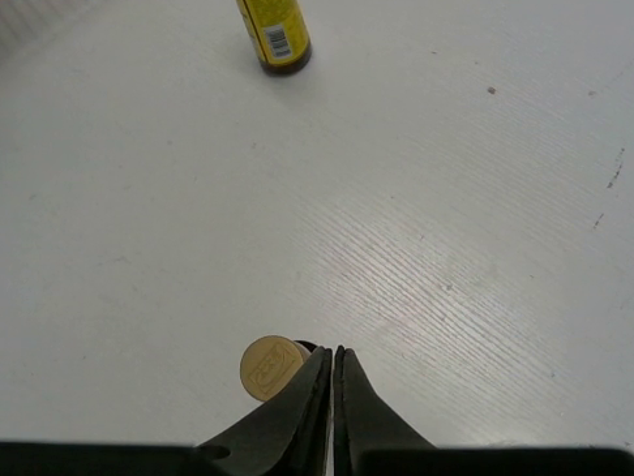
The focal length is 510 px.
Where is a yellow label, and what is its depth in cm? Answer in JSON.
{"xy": [269, 8], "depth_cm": 34.6}
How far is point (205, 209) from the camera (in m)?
0.395
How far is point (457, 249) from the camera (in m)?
0.367
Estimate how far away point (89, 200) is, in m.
0.408
